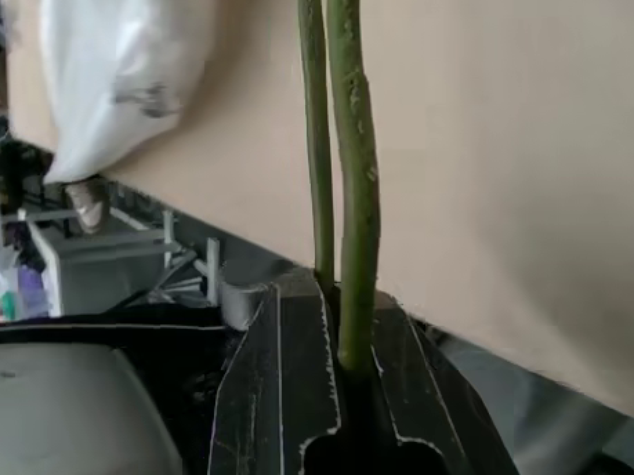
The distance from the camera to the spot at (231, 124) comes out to 207 mm.
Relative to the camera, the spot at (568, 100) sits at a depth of 106 mm.
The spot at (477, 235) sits 126 mm from the camera.
